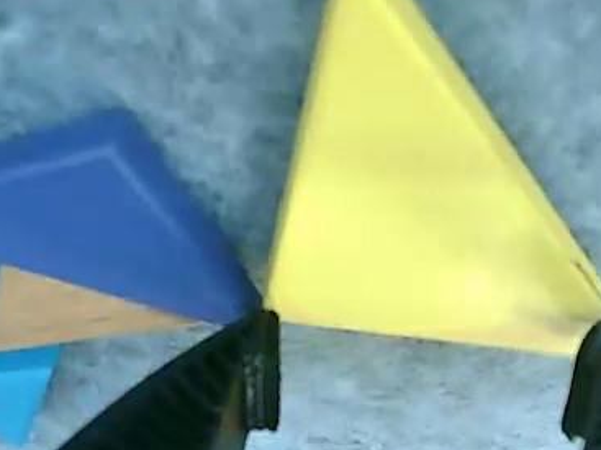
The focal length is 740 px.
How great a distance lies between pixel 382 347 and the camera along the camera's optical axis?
0.149 metres

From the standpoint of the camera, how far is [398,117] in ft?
0.297

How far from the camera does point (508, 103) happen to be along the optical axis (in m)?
0.096

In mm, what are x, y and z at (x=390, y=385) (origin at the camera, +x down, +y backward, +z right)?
(35, -161, 20)

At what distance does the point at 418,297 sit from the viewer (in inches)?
4.53

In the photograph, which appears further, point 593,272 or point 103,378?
point 103,378

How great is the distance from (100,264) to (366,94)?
51 millimetres

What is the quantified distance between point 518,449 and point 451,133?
11.6 cm

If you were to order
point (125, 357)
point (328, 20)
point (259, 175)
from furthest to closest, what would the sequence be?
point (125, 357) → point (259, 175) → point (328, 20)

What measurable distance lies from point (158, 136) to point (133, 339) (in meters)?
0.061

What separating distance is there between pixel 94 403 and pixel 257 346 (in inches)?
3.35

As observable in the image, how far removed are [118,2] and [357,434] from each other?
0.126 metres

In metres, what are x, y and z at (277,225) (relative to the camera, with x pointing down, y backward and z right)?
(0.000, -0.119, -0.004)

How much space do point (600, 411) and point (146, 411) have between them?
2.32 inches

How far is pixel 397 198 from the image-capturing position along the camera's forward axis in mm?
100

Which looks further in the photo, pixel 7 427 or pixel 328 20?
pixel 7 427

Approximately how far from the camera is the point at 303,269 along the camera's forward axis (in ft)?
0.372

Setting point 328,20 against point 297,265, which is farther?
point 297,265

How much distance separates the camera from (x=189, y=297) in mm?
119

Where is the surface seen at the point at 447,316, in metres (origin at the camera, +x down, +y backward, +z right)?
(0.015, -0.118, 0.024)

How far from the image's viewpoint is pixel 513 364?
150 mm

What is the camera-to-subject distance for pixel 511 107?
9.6 centimetres

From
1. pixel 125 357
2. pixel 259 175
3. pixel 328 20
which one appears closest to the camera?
pixel 328 20
